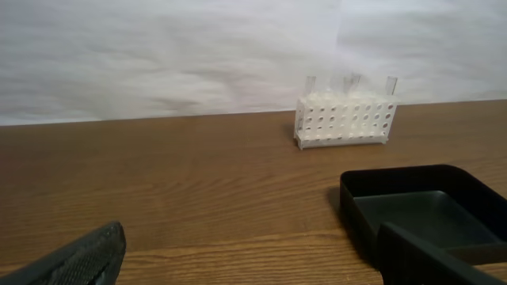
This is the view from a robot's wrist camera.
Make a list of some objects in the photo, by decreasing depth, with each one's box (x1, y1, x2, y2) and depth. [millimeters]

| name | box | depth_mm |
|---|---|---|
| white perforated plastic rack | [295, 77, 398, 149] | 464 |
| black plastic tray | [340, 165, 507, 265] | 348 |

